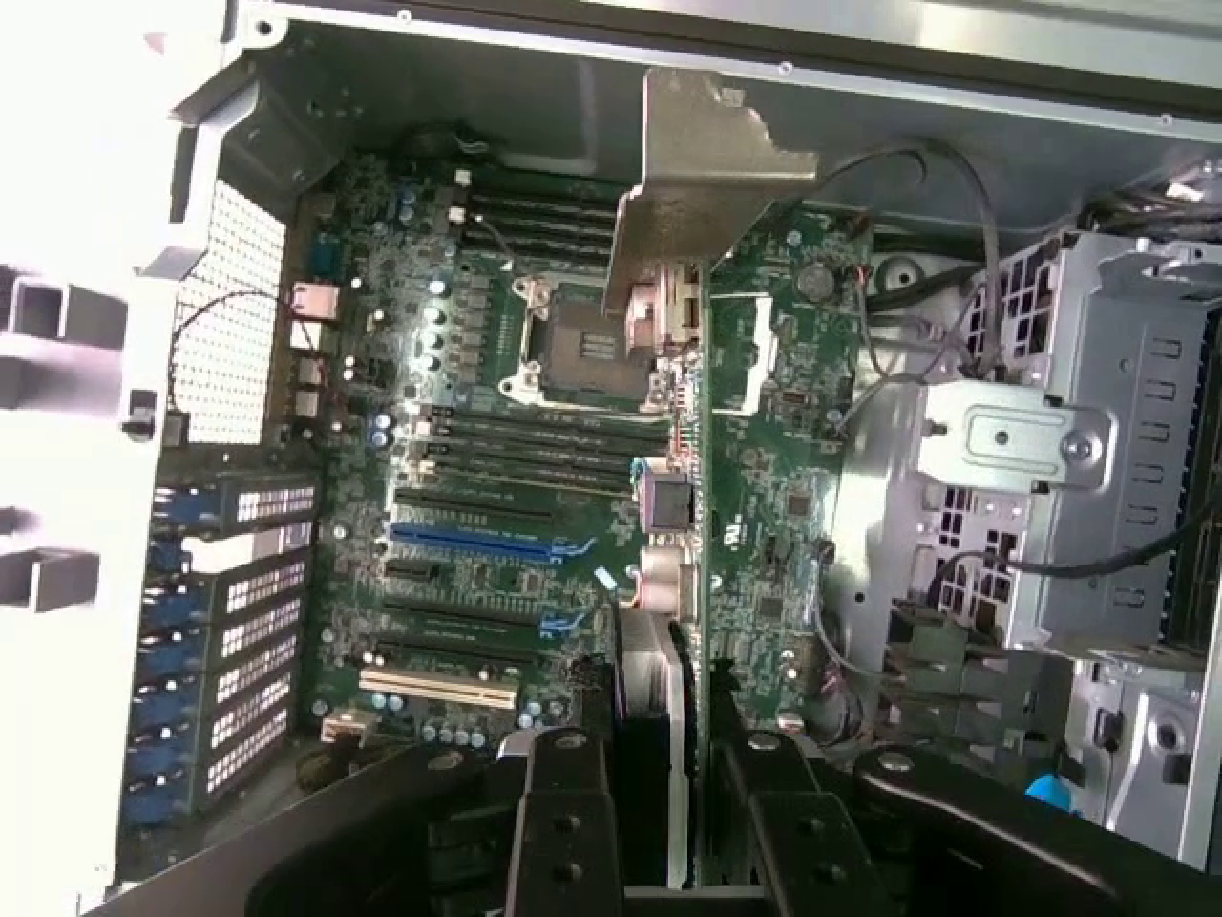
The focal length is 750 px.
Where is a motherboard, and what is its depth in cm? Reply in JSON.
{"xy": [554, 476], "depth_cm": 41.6}
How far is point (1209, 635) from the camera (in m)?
0.331
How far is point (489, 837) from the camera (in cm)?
9.8
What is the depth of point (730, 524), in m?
0.418
